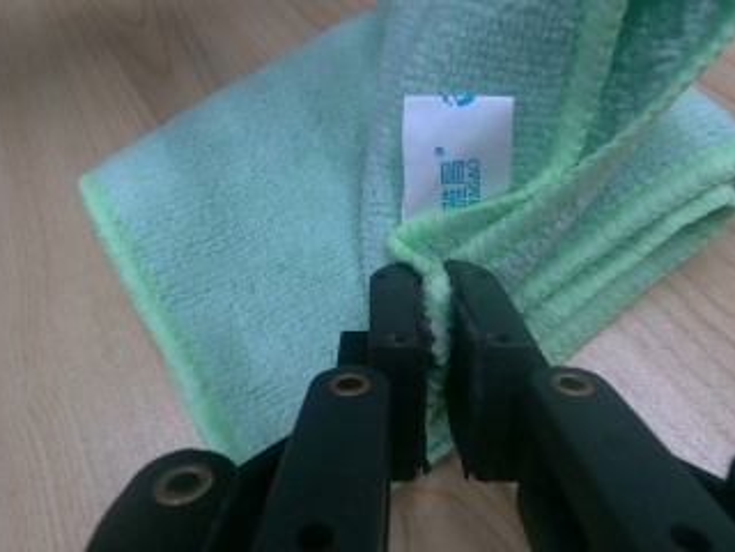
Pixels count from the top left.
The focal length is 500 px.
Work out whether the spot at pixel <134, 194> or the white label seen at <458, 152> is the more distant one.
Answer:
spot at pixel <134, 194>
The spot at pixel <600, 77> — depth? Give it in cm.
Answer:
8.8
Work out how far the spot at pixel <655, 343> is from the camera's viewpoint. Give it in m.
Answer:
0.105
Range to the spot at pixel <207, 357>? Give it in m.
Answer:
0.107
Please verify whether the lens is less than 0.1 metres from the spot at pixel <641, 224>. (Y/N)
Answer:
Y
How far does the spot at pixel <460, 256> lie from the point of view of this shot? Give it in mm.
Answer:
96
